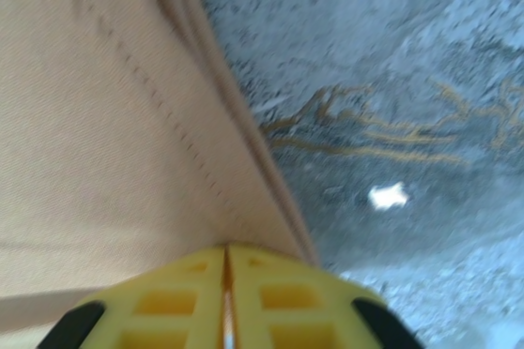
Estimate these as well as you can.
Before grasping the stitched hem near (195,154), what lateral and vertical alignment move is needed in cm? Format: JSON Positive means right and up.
{"right_cm": -0.7, "up_cm": 3.1}
